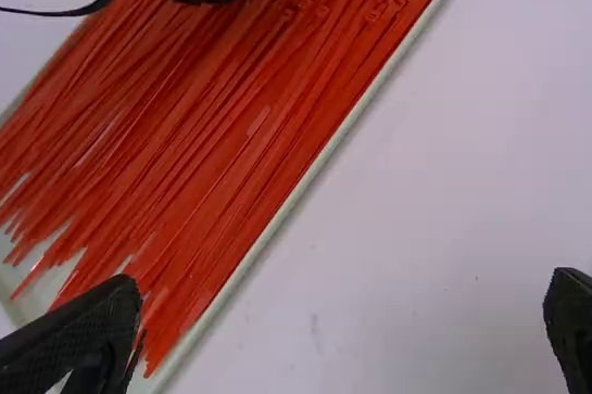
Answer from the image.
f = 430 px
**Question:** What left/right and up/down correction puts the white shallow plastic dish at <37, 300> dead ahead of the jaws?
**Answer:** Left by 20.5 cm, down by 14.7 cm

**Question:** In the direction the fingers point, how far is the white shallow plastic dish at <37, 300> ahead of the jaws?
**Answer:** About 13.6 cm

